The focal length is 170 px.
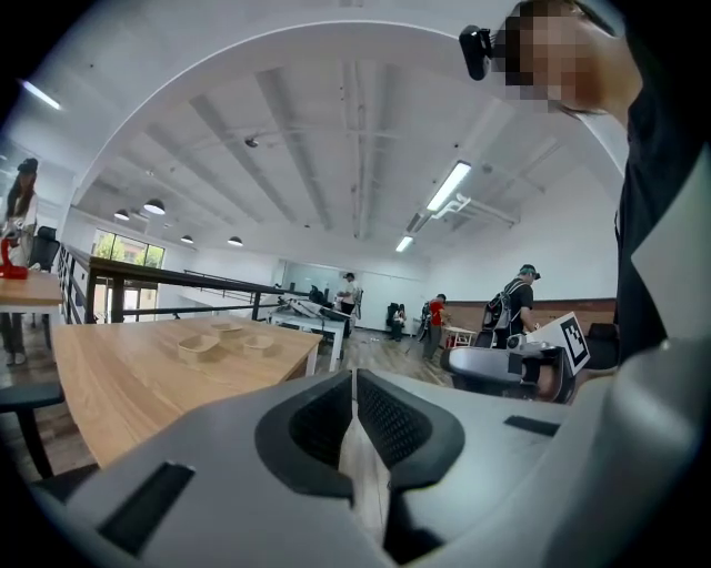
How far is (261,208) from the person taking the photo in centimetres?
512.8

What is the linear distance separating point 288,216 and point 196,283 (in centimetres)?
545.8

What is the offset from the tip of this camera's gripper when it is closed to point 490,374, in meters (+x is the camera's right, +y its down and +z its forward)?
(0.122, 0.030, 0.013)

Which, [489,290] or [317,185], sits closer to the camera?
[489,290]

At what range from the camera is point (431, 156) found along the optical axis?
2.196m

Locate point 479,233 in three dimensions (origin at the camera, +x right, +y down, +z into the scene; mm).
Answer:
(2979, -1263, 3360)

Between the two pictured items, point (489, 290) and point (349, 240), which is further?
point (349, 240)

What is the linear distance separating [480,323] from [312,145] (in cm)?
476.5

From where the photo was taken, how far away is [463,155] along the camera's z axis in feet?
5.796

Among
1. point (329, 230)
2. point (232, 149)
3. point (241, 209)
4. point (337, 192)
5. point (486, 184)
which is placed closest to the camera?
point (486, 184)

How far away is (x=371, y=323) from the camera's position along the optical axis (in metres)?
6.022

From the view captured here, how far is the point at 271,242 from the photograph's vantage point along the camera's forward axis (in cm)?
613.7

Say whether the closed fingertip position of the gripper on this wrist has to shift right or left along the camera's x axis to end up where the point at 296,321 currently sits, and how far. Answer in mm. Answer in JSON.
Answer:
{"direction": "left", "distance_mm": 616}

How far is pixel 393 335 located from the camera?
17.510 ft

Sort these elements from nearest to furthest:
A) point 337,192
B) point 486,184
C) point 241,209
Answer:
1. point 486,184
2. point 337,192
3. point 241,209

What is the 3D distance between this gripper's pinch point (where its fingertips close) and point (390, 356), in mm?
3674

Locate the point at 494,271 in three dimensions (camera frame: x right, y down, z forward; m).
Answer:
(2.809, -0.307, 2.773)

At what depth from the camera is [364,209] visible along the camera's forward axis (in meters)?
4.085

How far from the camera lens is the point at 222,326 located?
78.2cm

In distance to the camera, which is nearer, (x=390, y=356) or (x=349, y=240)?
(x=390, y=356)

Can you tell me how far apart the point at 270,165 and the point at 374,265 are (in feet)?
14.849

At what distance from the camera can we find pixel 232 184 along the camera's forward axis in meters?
3.779

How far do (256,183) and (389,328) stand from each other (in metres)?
6.175

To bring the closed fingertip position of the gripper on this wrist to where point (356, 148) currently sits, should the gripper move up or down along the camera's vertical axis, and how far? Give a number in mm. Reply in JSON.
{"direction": "up", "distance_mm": 2192}

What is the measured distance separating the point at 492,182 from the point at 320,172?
342.3 cm

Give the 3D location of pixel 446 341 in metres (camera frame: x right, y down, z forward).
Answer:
(2.439, 1.445, 4.015)

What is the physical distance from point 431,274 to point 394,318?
2068 mm
